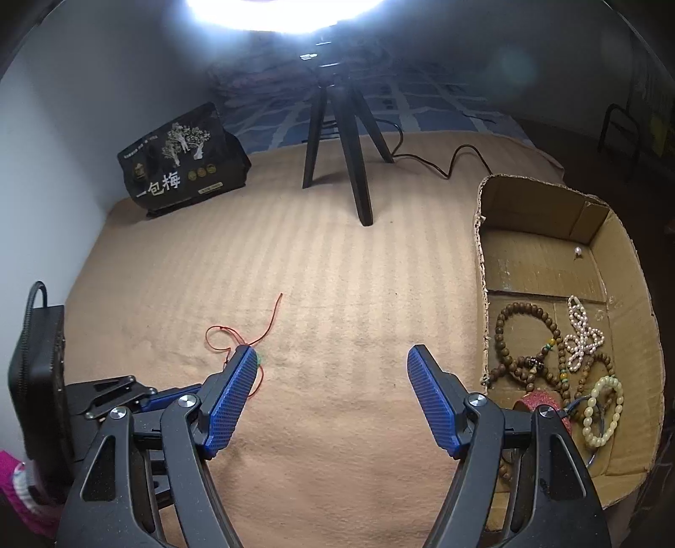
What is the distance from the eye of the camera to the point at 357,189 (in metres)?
0.267

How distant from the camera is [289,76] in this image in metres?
0.755

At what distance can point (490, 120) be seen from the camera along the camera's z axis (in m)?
0.409

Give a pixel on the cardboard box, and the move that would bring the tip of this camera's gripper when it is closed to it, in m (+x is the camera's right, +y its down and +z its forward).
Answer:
(481, 270), offset (0.092, -0.043, 0.013)

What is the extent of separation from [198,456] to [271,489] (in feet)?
0.475

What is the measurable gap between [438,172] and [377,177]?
85 mm

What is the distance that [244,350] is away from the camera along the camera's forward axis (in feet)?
0.349

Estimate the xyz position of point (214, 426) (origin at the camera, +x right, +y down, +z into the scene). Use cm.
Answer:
(-3.6, 4.4, 6.4)

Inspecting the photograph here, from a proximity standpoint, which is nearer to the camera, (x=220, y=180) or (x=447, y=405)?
(x=447, y=405)

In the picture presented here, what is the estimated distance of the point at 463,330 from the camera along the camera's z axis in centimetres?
18.6

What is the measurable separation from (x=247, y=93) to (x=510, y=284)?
3.577 ft

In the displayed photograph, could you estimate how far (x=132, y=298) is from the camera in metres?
0.300

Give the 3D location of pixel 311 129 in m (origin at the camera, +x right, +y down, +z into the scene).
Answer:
(-0.024, -0.180, 0.271)

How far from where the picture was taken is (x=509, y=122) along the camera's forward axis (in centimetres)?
39.8

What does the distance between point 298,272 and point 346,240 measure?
61mm

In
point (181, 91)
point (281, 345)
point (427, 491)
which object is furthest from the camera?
point (181, 91)

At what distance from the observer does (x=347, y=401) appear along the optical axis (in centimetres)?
17.6

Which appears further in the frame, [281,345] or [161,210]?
[161,210]
